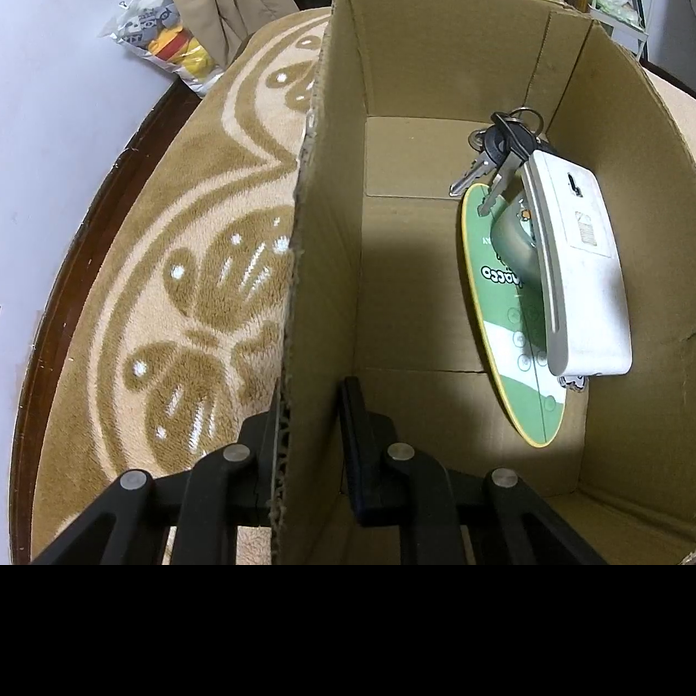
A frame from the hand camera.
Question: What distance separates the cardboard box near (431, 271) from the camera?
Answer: 6.9 inches, roughly.

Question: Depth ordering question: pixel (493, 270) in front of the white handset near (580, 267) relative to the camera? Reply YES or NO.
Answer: NO

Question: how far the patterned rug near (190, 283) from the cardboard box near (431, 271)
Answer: Estimated: 6.2 inches.

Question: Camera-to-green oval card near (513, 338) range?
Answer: Its depth is about 5.9 inches.

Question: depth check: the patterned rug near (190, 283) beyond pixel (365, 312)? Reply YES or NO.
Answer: YES

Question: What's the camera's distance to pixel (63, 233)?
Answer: Maybe 28.0 inches.

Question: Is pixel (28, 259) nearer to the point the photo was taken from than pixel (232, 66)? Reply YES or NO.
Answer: NO

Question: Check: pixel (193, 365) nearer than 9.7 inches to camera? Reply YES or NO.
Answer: YES

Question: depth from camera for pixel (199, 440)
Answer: Roughly 6.9 inches.

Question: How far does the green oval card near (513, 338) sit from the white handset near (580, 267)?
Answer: Close to 2.0 inches.

